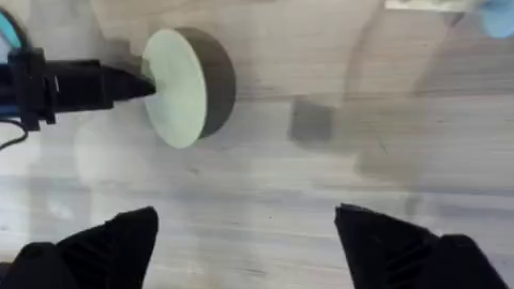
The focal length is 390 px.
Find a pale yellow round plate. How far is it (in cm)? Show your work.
Pixel: (178, 103)
Edges: (171, 30), (179, 148)
Size in the image = √((179 − 171)² + (148 − 30)²) = 118 px
Actual size ≈ 11.6 cm
Depth = focal length × actual size ÷ size in the image = 390 × 11.6 ÷ 118 = 38.3 cm
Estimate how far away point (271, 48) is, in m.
0.368
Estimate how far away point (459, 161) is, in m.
0.345
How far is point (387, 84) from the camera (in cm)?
34.4
